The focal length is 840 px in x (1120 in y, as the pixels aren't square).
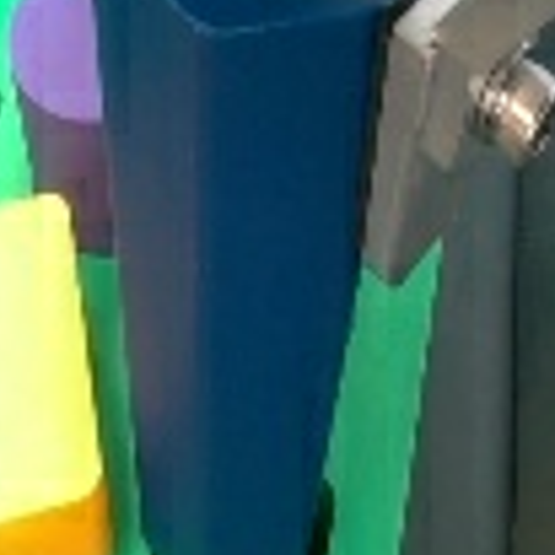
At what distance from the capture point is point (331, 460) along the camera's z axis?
24.7cm

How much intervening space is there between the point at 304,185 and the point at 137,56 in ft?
0.097

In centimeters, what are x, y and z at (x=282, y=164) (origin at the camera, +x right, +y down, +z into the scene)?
(0.1, -1.3, 12.7)

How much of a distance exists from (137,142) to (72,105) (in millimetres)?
100

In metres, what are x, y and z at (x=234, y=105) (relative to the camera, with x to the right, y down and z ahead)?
(-0.006, -0.018, 0.118)

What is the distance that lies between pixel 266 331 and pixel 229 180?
0.032m

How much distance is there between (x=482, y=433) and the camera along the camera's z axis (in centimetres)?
31.0

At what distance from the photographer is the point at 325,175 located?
131mm

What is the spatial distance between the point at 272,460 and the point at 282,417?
1.2 cm

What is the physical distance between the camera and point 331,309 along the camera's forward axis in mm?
154

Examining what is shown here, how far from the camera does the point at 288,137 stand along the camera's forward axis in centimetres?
12.4

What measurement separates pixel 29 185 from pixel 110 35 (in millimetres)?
159

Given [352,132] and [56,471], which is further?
[56,471]

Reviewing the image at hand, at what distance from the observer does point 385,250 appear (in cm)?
13.7

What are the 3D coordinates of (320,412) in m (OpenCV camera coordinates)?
(0.009, 0.021, 0.175)

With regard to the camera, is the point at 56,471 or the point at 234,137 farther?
the point at 56,471

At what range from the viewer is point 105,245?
264mm

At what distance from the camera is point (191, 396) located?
6.36 inches

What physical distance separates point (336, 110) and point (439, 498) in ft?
0.649

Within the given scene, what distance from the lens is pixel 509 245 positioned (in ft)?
1.131
